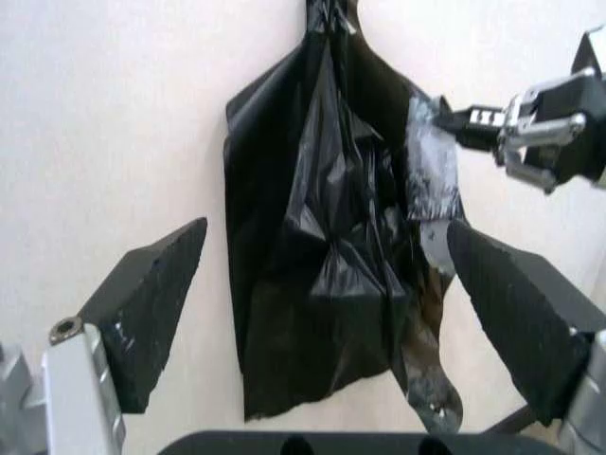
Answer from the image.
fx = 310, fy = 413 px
- Point 488,352 is less than 50 inches from camera, true?
[A] Yes
[B] No
- [A]
- Point 478,59 is less than 10 inches from camera, true?
[A] Yes
[B] No
- [B]
- Point 249,356 is less than 40 inches from camera, true?
[A] Yes
[B] No
- [A]
